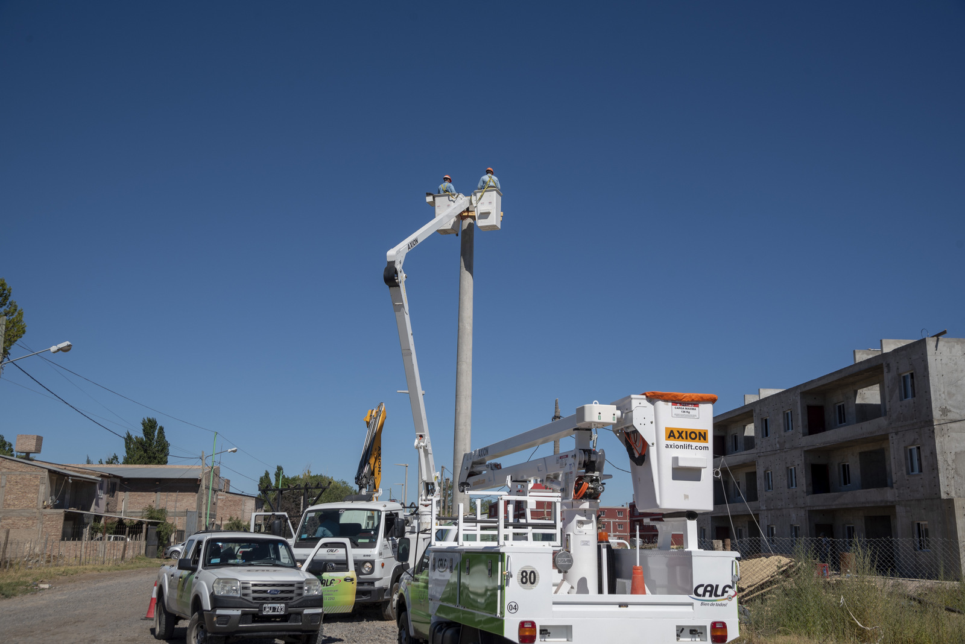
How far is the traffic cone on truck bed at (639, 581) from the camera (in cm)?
826.6
